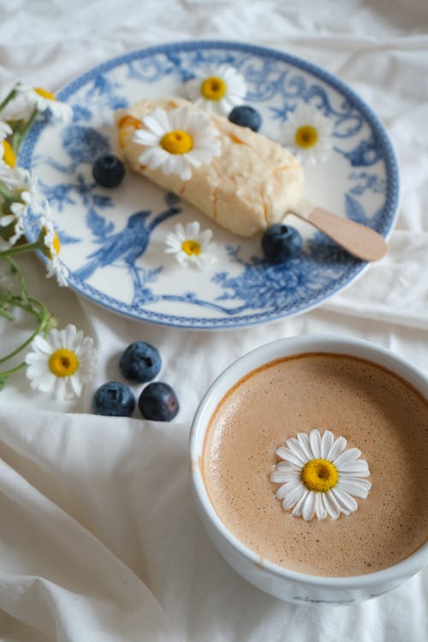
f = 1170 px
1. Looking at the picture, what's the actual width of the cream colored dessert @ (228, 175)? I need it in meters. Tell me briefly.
To grasp the cream colored dessert @ (228, 175), the gripper must open about 0.044 m.
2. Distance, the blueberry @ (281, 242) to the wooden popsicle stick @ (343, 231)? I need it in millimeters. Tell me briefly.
distance from the blueberry @ (281, 242) to the wooden popsicle stick @ (343, 231) is roughly 30 mm
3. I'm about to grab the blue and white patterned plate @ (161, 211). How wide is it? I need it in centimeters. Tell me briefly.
The blue and white patterned plate @ (161, 211) measures 17.7 cm across.
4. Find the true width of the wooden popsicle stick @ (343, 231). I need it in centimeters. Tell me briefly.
Measured across, the wooden popsicle stick @ (343, 231) comes to 1.2 cm.
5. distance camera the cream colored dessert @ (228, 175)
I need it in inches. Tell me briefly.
The cream colored dessert @ (228, 175) is at a depth of 21.8 in.
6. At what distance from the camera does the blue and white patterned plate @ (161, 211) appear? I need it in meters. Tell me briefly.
In camera coordinates, the blue and white patterned plate @ (161, 211) has a depth of 0.564 m.
